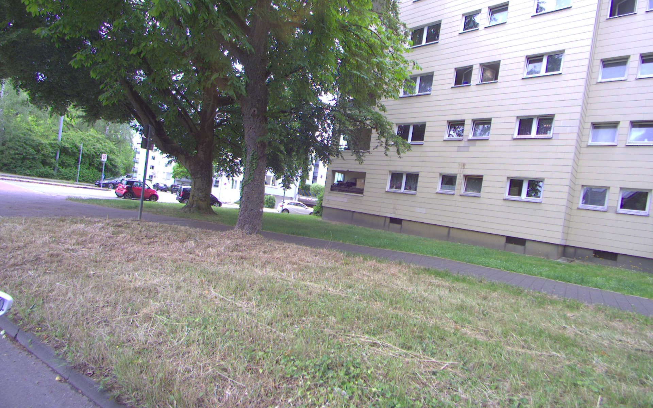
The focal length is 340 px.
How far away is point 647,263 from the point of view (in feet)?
42.6

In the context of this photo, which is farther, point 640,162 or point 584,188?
point 584,188

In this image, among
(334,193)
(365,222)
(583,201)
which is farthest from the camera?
(334,193)

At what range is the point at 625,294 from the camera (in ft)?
25.7

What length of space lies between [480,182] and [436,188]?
6.83 ft

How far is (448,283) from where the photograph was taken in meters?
6.40

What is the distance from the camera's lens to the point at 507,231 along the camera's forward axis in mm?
14967

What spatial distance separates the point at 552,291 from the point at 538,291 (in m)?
0.53

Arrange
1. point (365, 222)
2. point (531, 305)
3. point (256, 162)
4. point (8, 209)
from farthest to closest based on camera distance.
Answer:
1. point (365, 222)
2. point (8, 209)
3. point (256, 162)
4. point (531, 305)

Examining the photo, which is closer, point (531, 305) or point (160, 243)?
point (531, 305)

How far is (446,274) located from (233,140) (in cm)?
1378

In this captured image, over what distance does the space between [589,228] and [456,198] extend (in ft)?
18.0

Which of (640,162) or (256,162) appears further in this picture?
(640,162)

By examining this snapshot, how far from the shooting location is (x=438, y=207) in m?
17.2

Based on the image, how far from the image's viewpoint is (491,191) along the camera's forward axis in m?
15.5

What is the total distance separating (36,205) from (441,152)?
696 inches

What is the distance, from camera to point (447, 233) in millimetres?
16850

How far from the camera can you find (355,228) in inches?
708

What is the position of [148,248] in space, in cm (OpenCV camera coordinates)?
(-325, 61, 606)

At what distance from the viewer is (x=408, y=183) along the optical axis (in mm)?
19006

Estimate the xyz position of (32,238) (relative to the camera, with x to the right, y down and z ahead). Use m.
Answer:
(-5.07, 0.43, 5.76)

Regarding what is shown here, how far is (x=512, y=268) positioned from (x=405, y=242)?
16.5 feet

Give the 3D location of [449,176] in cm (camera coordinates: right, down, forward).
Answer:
(637, -184, 1753)
